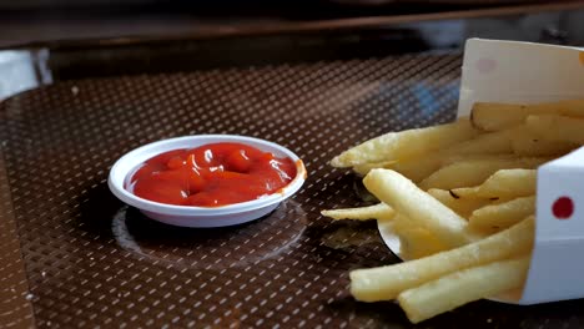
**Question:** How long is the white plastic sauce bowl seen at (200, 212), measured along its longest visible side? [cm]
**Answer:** ~7 cm.

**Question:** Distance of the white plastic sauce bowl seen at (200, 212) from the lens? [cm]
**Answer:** ~49 cm.

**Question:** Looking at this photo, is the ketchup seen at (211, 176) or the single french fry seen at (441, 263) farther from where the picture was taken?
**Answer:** The ketchup.

